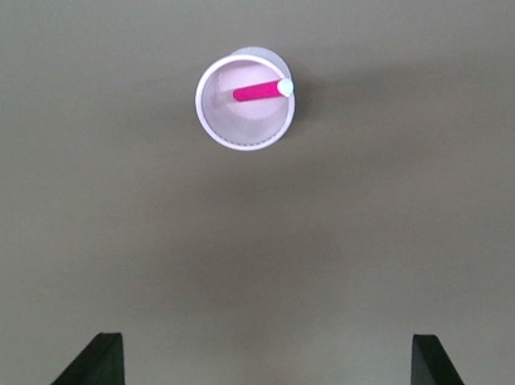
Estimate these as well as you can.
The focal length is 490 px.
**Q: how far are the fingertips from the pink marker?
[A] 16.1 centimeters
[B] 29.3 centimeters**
B

